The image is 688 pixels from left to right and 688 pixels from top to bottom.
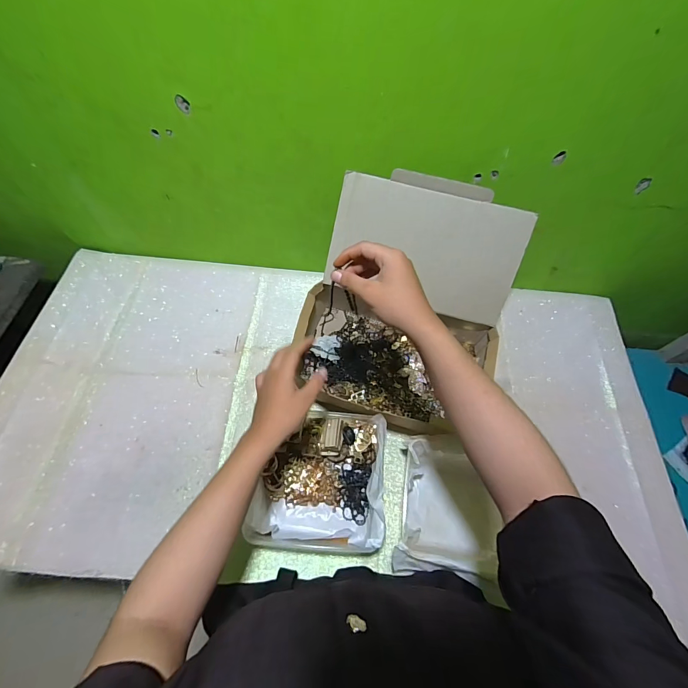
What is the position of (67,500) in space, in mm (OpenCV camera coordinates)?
(-439, 248, 549)

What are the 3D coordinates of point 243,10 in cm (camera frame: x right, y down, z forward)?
(-11.5, -38.2, 39.6)

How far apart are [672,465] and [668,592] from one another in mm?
331

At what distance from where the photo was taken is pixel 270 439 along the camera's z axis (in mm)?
391

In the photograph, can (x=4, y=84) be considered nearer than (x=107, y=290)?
Yes

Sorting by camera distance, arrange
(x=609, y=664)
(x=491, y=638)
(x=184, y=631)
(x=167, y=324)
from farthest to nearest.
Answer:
(x=167, y=324), (x=184, y=631), (x=491, y=638), (x=609, y=664)

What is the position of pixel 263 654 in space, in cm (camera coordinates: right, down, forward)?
(-5.2, 20.0, 22.3)

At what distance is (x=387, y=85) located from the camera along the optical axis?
0.456 metres

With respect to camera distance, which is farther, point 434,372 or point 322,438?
point 322,438

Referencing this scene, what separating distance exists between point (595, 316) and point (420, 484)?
1.715 feet

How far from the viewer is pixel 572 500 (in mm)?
289

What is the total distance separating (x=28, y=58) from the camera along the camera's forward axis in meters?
0.463

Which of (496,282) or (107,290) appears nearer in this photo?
(496,282)

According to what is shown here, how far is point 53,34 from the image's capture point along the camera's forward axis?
1.413ft

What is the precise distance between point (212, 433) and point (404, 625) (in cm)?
45.6

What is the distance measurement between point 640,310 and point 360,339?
2.192 ft

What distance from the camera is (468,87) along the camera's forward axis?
450 millimetres

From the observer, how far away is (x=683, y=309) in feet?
2.440

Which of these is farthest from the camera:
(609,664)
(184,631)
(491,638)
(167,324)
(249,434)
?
(167,324)

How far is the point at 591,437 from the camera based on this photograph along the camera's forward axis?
620mm

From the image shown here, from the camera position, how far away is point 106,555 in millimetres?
514

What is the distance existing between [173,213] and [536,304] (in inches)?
30.33

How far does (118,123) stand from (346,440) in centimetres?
60.8
